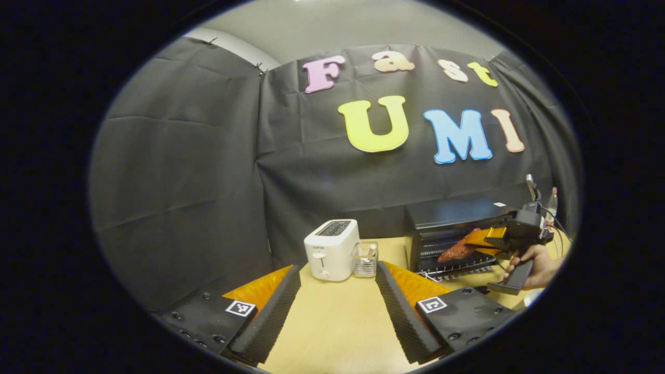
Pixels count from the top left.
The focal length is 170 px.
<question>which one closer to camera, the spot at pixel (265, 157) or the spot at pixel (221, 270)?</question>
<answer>The spot at pixel (221, 270)</answer>
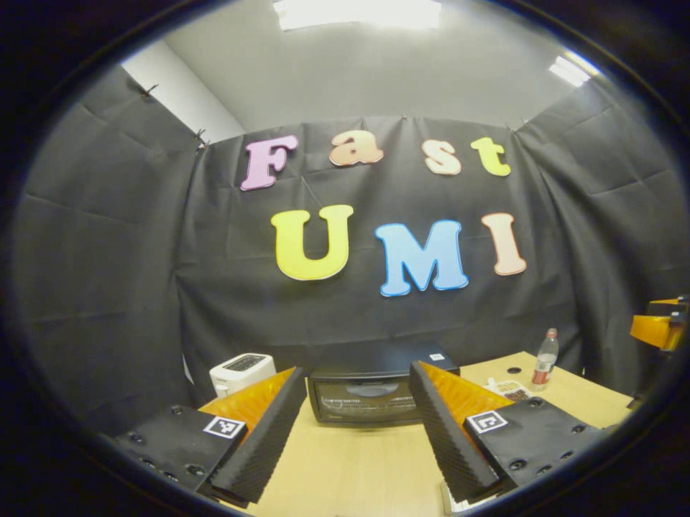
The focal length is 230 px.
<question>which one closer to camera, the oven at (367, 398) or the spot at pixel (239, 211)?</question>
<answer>The oven at (367, 398)</answer>
